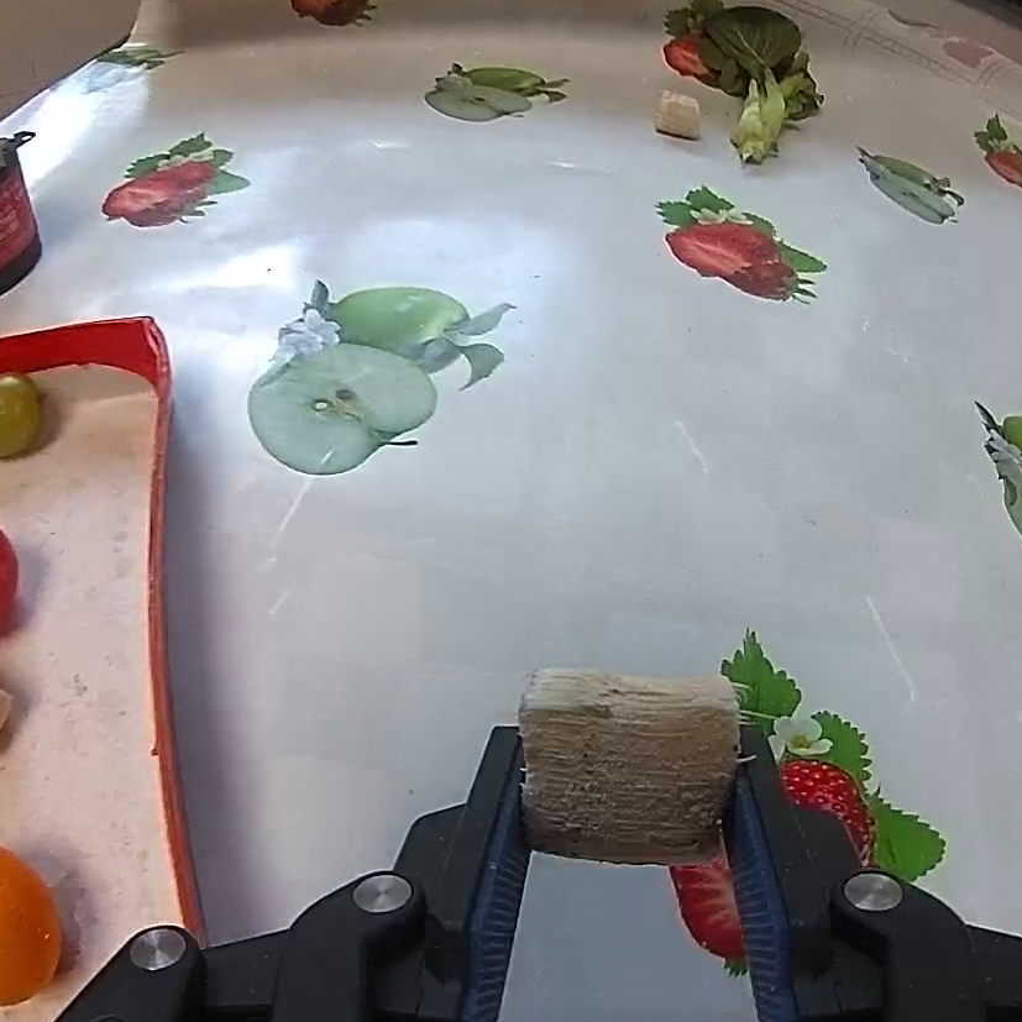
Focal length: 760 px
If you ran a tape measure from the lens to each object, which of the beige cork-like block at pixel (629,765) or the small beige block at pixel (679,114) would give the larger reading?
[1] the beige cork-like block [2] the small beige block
2
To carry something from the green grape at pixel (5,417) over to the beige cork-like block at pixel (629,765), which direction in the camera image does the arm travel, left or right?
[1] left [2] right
2
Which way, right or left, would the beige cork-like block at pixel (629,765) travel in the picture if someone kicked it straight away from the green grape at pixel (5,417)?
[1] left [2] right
2
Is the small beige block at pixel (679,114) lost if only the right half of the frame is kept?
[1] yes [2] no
2
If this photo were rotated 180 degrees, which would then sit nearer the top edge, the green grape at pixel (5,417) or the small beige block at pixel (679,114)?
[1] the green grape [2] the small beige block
1
